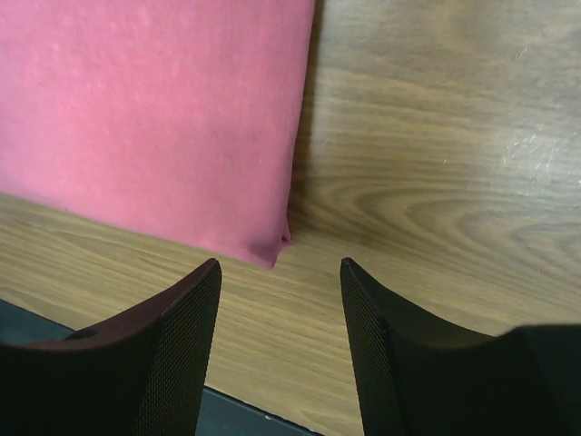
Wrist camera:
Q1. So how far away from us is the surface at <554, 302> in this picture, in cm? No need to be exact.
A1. It's about 14 centimetres away.

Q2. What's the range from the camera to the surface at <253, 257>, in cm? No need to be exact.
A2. 17 centimetres or so.

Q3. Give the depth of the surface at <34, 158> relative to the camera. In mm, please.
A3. Roughly 194 millimetres from the viewpoint.

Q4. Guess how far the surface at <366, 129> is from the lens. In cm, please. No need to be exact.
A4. I'd say 14 centimetres.

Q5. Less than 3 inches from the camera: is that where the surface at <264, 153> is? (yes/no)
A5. no

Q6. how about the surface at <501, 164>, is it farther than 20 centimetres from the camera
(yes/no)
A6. no

